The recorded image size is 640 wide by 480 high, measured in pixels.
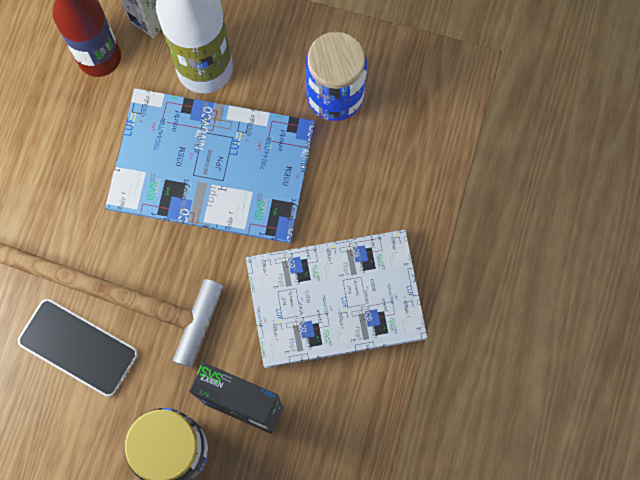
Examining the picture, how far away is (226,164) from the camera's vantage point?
4.685 ft

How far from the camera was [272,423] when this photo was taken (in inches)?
50.95

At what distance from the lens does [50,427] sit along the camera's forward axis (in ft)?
4.460

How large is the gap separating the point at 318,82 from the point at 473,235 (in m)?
1.012

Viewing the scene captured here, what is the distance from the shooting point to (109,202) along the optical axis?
1.416 metres

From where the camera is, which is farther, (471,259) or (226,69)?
(471,259)

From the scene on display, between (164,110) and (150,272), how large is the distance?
0.712ft

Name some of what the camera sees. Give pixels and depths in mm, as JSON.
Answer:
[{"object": "hammer", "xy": [128, 298], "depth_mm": 1372}, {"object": "phone", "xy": [78, 347], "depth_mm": 1375}]

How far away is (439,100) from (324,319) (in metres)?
0.336

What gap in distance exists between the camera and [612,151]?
2.330 meters

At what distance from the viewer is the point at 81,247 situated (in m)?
1.413

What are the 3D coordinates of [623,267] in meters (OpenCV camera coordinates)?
(0.630, 0.057, 2.272)

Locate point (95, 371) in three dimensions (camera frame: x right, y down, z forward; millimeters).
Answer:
(-281, 164, 1367)

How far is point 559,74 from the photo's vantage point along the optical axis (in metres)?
2.371

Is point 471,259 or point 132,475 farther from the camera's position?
point 471,259

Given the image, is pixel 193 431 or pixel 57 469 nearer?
pixel 193 431

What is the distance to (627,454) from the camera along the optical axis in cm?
218.3

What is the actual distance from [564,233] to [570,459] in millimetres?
464
